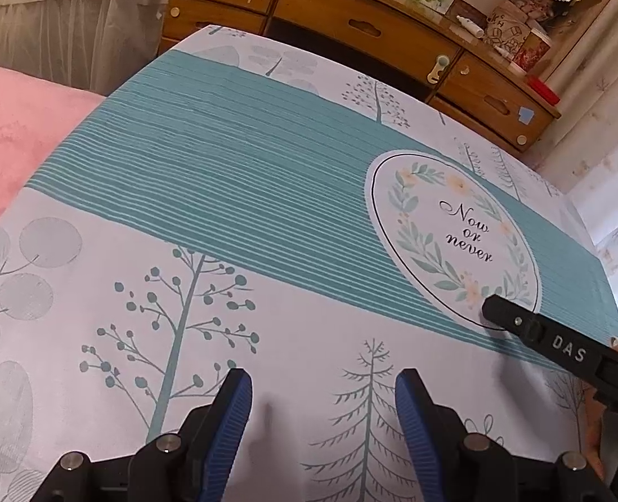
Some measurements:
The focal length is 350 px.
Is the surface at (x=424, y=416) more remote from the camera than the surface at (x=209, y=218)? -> No
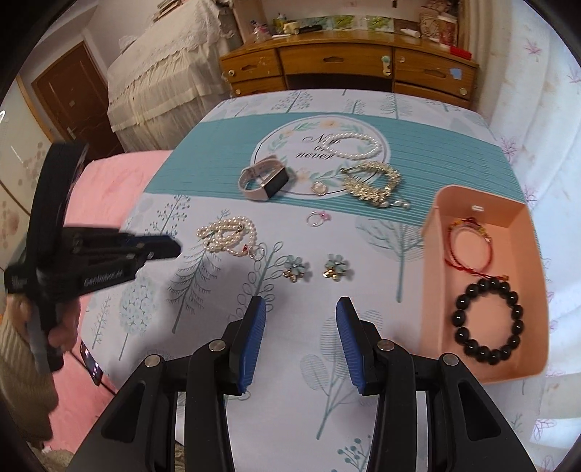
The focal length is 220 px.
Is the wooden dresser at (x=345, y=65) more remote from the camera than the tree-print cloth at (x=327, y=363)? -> Yes
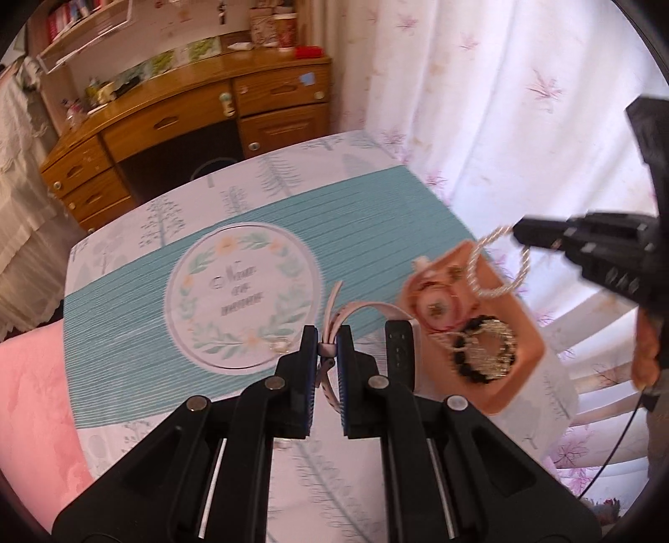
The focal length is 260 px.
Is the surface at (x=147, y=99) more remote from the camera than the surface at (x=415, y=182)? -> Yes
